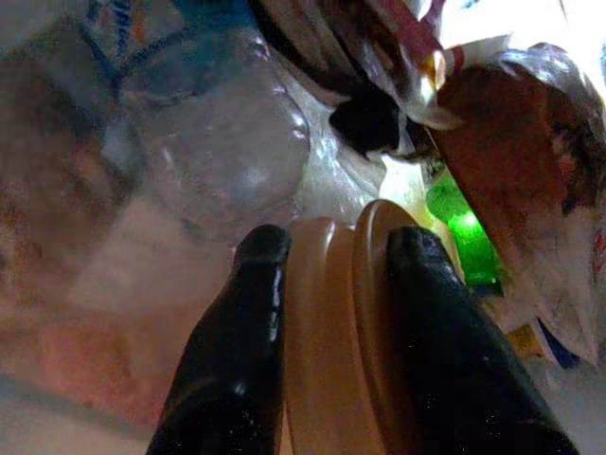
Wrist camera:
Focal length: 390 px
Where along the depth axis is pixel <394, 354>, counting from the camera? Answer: 0.073 metres.
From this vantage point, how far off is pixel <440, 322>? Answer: 0.064 metres.
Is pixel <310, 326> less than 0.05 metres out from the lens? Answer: No.
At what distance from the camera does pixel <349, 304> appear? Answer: 0.079 metres.
